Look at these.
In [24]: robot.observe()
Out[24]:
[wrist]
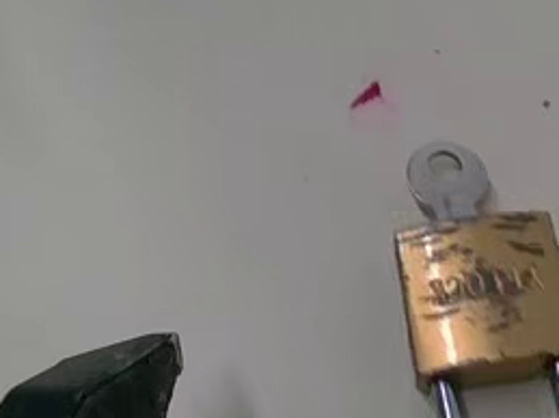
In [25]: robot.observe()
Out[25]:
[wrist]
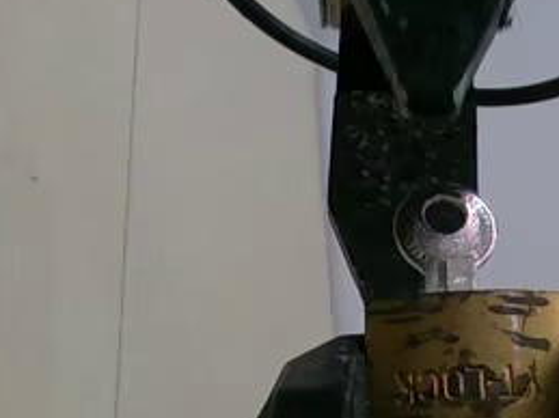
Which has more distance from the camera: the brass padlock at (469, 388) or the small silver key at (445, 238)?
The small silver key
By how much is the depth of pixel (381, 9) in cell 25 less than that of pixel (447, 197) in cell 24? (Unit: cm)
2.8 centimeters
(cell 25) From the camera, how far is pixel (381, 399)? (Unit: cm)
9.2 centimeters
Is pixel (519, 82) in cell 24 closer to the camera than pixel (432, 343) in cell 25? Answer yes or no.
No
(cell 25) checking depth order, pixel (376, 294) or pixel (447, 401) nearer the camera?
Pixel (447, 401)
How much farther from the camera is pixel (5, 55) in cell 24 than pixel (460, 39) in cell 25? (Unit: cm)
6.2 centimeters
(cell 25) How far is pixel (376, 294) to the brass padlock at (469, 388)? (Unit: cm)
2.8 centimeters
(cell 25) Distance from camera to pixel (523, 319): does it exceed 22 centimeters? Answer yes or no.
No
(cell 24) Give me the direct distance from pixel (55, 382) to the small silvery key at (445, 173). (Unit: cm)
7.2 centimeters
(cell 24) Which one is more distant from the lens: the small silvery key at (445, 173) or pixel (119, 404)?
The small silvery key at (445, 173)
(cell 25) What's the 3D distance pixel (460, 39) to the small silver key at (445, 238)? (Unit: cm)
2.8 centimeters
